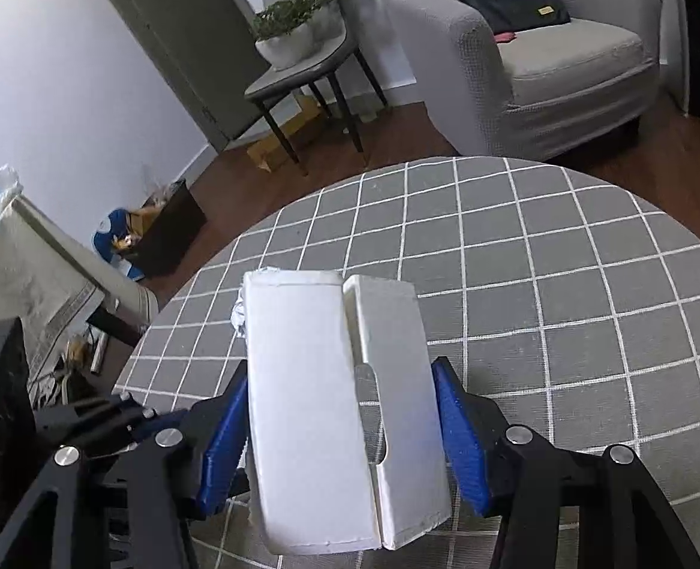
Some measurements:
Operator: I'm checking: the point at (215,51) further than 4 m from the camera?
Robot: no
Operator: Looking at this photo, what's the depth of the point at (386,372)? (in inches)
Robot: approx. 3.8 in
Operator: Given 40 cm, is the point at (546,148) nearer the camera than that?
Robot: no
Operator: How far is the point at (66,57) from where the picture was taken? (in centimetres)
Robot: approx. 124.1 cm
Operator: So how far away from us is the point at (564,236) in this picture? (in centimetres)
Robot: approx. 18.9 cm
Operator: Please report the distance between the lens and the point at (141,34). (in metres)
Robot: approx. 1.585 m
